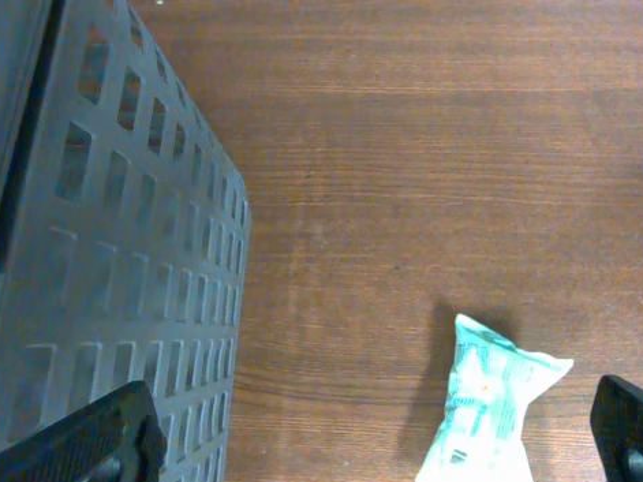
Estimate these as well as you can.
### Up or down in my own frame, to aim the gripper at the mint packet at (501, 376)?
down

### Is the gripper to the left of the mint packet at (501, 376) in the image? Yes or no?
Yes.

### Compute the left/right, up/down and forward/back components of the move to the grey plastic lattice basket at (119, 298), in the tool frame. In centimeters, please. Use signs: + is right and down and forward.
[-10.1, 2.3, 7.6]

